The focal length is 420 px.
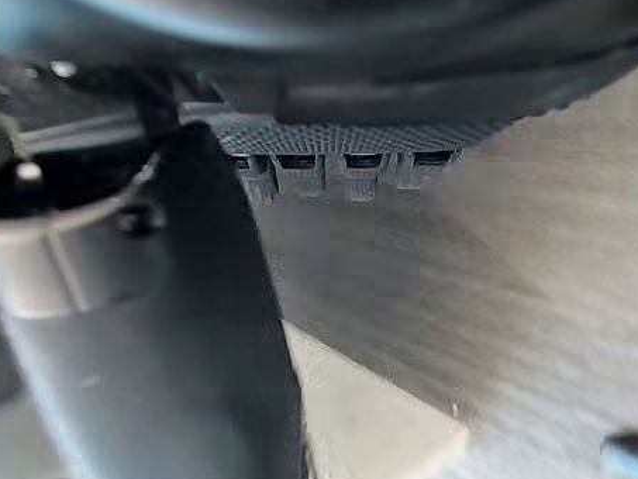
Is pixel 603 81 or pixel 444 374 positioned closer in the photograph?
pixel 603 81

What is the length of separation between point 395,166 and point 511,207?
59.3cm

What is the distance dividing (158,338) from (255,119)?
0.038 m

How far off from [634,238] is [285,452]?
0.619 meters

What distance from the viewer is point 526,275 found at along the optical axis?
2.072 feet

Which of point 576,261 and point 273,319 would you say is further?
point 576,261

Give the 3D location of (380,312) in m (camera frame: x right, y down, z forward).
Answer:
(0.127, 0.149, 0.852)

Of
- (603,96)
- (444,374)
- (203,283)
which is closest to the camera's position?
(203,283)

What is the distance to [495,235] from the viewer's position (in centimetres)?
66.8

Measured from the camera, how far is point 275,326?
2.68 inches

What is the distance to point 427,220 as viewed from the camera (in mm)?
761

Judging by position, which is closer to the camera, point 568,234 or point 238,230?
point 238,230

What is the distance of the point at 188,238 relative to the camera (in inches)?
2.21

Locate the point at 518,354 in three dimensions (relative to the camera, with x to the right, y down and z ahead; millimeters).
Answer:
(315, 181, 641)

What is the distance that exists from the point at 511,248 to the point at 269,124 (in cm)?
65.1

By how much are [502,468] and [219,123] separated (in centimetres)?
79.0

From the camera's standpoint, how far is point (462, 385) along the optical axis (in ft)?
2.356

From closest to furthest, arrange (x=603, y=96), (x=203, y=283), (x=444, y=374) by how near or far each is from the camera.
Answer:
(x=203, y=283)
(x=603, y=96)
(x=444, y=374)

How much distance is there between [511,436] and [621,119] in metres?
0.493

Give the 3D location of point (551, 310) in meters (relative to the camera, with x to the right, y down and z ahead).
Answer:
(0.343, 0.105, 0.605)

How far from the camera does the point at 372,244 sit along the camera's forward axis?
86.2 centimetres

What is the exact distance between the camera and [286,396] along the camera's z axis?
0.225 ft

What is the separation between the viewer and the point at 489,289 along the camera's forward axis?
676 mm
